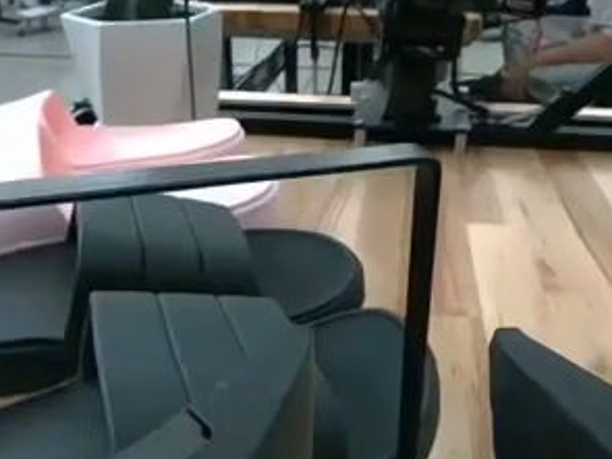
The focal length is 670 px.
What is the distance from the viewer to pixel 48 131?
1.415 ft

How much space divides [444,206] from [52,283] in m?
0.357

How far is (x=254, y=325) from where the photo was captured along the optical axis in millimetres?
224

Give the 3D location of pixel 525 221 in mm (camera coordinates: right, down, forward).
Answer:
(185, -7, 554)

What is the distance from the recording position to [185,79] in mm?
619

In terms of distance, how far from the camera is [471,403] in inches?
13.70

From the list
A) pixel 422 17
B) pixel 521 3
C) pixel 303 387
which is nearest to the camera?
pixel 303 387

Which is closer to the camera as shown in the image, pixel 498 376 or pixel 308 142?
pixel 498 376

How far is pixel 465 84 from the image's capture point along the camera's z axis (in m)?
0.736

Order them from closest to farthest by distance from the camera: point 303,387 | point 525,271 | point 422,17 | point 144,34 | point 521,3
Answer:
point 303,387 < point 525,271 < point 521,3 < point 144,34 < point 422,17

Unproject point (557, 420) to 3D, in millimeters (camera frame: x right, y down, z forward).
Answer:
(29, 22, 75)

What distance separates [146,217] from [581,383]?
0.802 feet

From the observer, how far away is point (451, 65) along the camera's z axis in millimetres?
739

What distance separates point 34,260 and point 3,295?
33 millimetres

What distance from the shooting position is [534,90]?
701mm

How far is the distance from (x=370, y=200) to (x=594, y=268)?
7.89 inches

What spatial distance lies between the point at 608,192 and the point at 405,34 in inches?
10.19

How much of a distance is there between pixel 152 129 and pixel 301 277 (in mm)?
268

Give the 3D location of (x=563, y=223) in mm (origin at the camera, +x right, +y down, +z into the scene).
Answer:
(217, -5, 553)

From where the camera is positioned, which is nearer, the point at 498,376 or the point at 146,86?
the point at 498,376

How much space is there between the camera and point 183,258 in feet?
0.928

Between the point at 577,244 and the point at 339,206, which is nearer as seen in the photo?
the point at 577,244

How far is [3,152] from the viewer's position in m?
0.377
